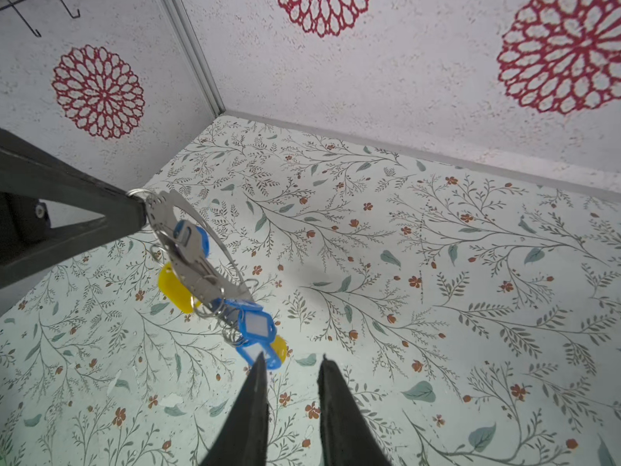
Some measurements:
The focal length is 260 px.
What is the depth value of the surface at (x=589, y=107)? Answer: approx. 372 millimetres
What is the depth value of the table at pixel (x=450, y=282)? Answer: approx. 362 millimetres
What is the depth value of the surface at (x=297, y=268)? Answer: approx. 410 millimetres
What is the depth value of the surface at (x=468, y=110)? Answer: approx. 447 millimetres
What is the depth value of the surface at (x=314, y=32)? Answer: approx. 478 millimetres
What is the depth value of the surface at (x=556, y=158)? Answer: approx. 434 millimetres
